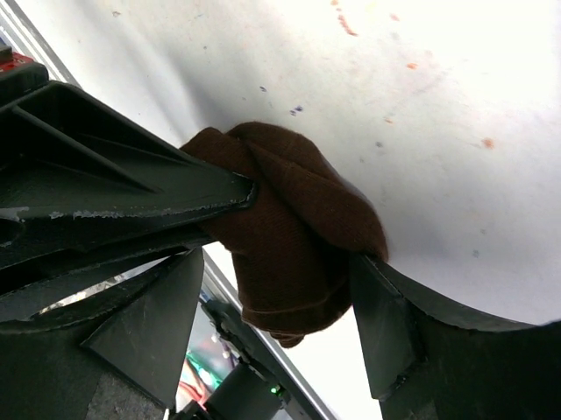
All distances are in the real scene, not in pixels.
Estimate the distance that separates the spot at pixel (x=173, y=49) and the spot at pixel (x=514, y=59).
Estimated: 130 mm.
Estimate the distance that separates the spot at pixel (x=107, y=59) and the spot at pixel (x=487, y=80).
Estimated: 197 mm.
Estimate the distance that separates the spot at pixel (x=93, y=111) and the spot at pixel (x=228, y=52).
Estimated: 54 mm.
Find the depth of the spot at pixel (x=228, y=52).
The camera is 128 mm from the spot at pixel (x=228, y=52).
